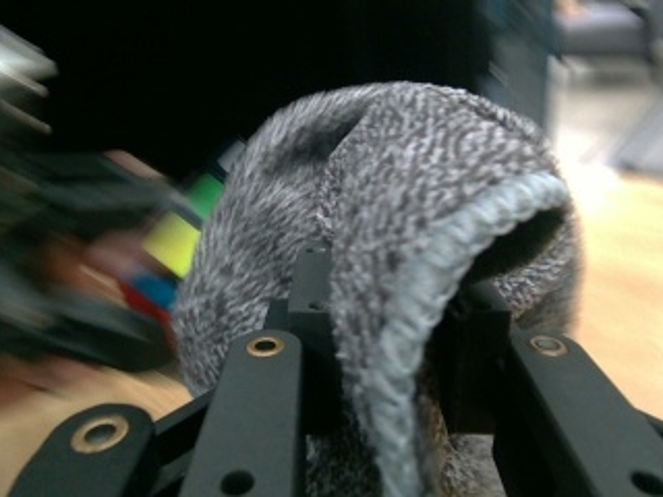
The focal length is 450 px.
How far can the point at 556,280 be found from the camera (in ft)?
0.321

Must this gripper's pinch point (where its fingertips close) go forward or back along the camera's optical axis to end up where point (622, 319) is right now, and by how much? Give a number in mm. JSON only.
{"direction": "forward", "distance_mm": 178}

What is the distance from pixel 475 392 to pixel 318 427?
28 mm

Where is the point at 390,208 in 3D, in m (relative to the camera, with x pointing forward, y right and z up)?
(0.072, 0.009, 0.006)

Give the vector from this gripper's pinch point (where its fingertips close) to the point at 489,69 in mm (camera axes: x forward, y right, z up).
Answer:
(1218, 463, 543)

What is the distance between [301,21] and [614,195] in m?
1.064

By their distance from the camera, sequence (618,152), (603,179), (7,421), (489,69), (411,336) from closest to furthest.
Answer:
(411,336), (7,421), (603,179), (489,69), (618,152)

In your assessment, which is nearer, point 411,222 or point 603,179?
point 411,222

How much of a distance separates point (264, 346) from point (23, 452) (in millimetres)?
306

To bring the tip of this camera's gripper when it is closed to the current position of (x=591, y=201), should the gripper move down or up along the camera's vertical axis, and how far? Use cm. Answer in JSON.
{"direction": "up", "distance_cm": 5.1}

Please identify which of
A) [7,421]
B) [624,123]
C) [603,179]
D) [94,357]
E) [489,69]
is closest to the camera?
[94,357]

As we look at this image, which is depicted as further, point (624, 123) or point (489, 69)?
point (624, 123)

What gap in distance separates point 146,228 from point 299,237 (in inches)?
4.91

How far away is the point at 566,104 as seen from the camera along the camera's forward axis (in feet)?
8.860

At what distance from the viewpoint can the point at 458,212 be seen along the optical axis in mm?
66

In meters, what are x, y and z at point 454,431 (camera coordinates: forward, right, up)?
(0.079, 0.022, -0.033)

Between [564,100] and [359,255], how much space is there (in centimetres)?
322.0

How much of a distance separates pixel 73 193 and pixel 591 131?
8.495ft

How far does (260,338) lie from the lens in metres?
0.073

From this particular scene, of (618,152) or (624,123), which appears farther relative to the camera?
(624,123)

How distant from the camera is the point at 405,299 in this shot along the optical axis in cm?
6.6

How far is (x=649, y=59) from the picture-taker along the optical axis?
102.30 inches

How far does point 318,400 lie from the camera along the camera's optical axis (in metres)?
0.077

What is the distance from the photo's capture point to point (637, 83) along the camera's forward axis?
9.257 ft

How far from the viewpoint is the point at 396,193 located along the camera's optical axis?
73 mm

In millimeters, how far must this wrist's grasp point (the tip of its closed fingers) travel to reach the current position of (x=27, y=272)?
153

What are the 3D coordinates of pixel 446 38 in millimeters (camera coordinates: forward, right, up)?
(1285, 332, 607)
